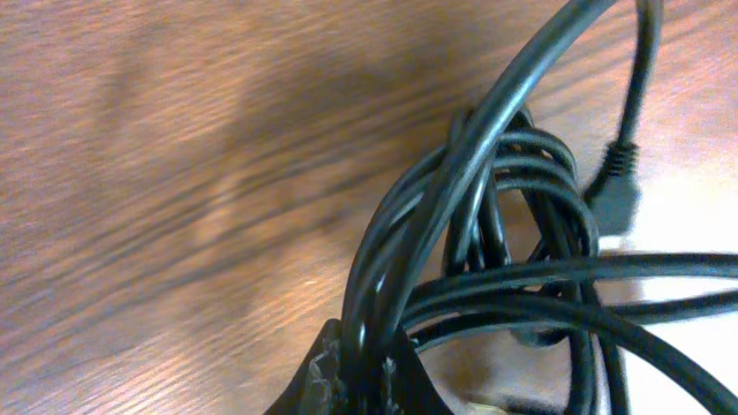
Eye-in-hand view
[INFO] pixel (133, 60) → pixel (100, 66) length (centimetres): 1
[INFO] range pixel (686, 209) to pixel (100, 398) (centimetres): 27
[INFO] pixel (686, 209) camera depth (centimetres): 19
[INFO] greater camera distance (pixel (133, 60), pixel (399, 19)): pixel (399, 19)
[INFO] measured depth of pixel (295, 144) (centimetres): 14
[INFO] distance from pixel (295, 144) to pixel (399, 19) (centimetres): 7
[INFO] range to pixel (100, 398) (centimetres): 12
